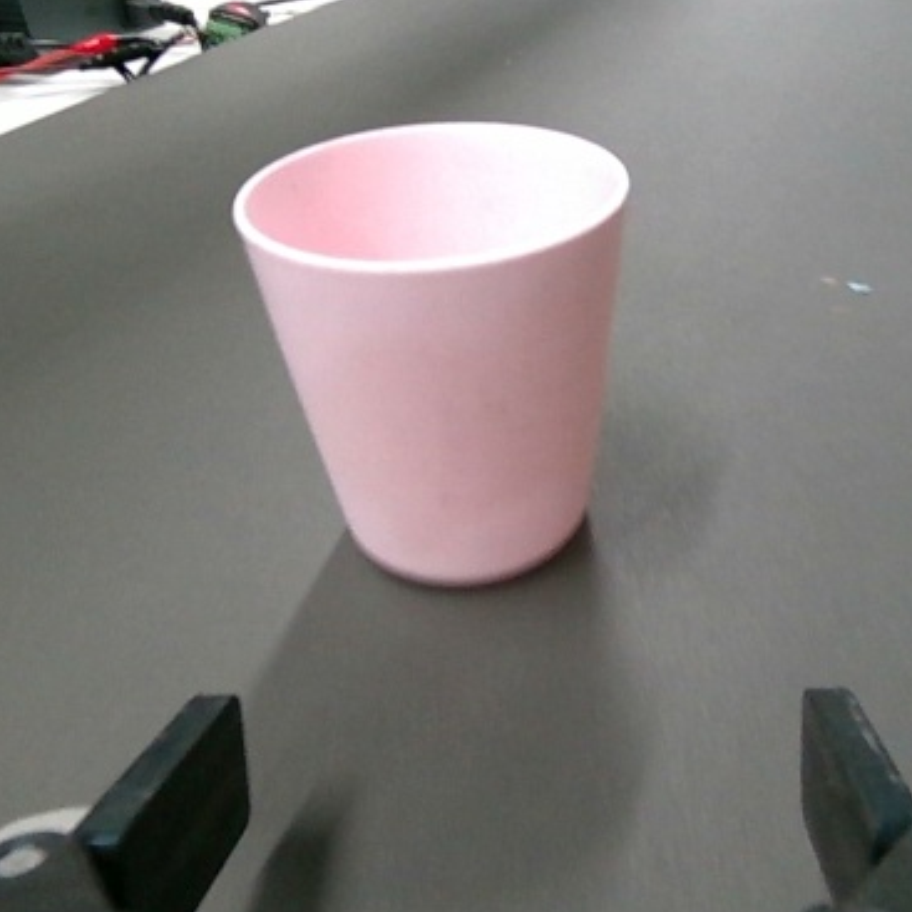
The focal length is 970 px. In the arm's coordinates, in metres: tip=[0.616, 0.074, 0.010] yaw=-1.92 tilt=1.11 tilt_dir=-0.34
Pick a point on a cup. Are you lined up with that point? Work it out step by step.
Cup: pixel (438, 346)
Where the gripper would land if lowered straight down: (531, 780)
Gap right in the picture ~ -0.013 m
Gap up in the picture ~ 0.038 m
Picture right, in the arm's axes = (cos(yaw), sin(yaw)) = (cos(-1.92), sin(-1.92)) = (-0.342, -0.940)
Picture up, in the arm's axes = (-sin(yaw), cos(yaw)) = (0.940, -0.342)
Move = gap right * picture right + gap up * picture up = -0.013 * (-0.342, -0.940) + 0.038 * (0.940, -0.342) = (0.040, -0.001) m
New position = tip + move = (0.616, 0.074) + (0.040, -0.001) = (0.656, 0.073) m
Distance to move = sqrt(0.040**2 + (-0.001)**2) = 0.040 m
Lined up (within 0.02 m)? 0.040 >= 0.02, so no
